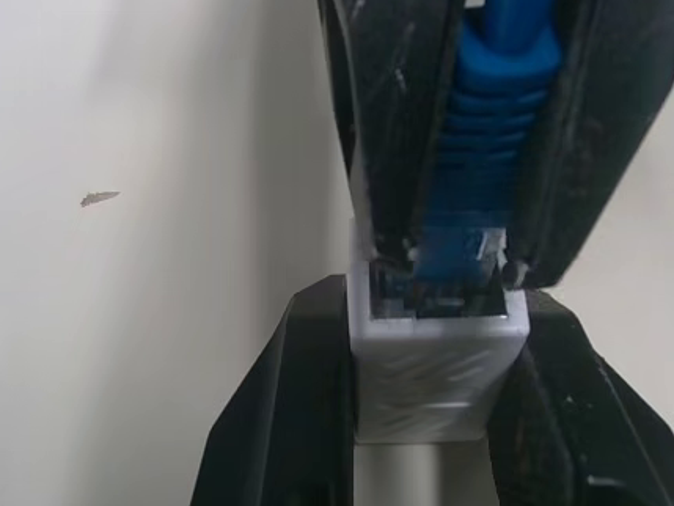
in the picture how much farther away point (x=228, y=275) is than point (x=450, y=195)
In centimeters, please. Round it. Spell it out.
six centimetres

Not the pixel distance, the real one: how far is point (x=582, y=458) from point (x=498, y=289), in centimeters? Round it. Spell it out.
two centimetres

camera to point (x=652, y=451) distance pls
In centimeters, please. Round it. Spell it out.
six centimetres

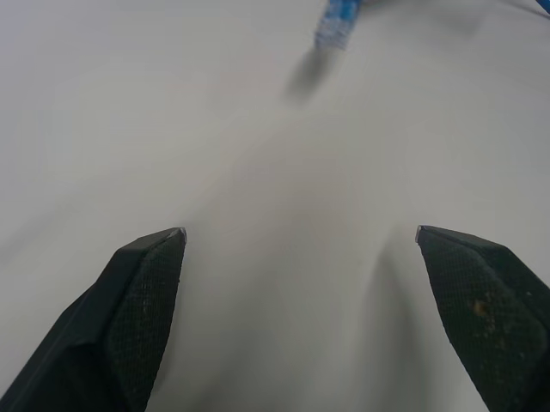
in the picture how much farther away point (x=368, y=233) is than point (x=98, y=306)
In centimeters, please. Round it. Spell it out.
six centimetres

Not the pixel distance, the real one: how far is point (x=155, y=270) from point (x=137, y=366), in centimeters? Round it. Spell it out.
two centimetres

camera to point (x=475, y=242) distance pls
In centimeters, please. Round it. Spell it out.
eight centimetres

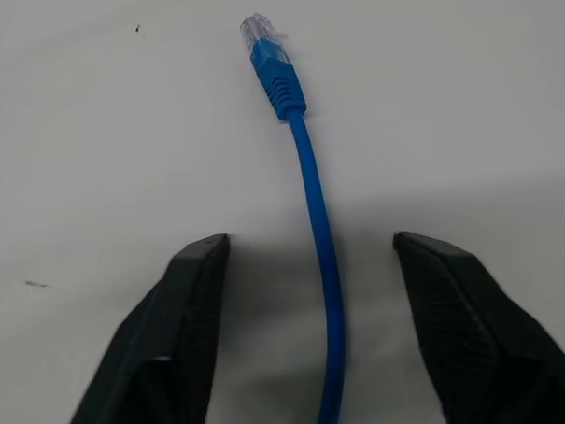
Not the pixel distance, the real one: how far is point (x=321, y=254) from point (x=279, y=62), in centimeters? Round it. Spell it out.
six centimetres

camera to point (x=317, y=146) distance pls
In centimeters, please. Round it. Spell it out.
twelve centimetres

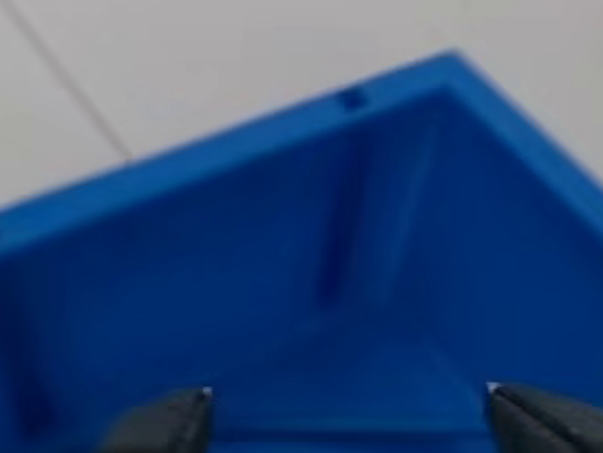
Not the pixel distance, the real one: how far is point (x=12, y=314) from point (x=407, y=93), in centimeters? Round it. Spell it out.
ten centimetres

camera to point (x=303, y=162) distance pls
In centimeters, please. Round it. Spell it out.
twenty centimetres

